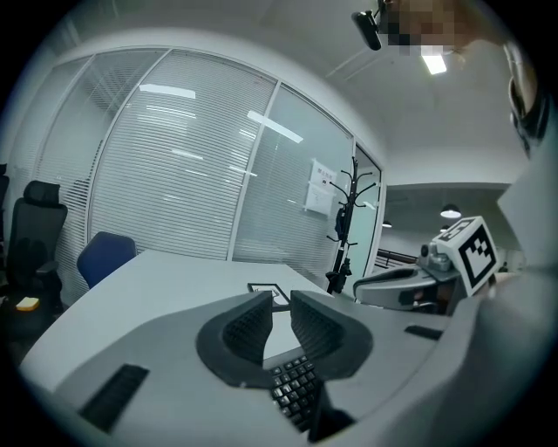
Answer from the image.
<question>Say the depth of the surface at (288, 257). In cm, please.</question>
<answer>I'd estimate 107.4 cm.</answer>
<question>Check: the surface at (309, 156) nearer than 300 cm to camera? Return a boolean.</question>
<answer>true</answer>
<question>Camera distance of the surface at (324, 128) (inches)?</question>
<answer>That's 44.8 in.</answer>
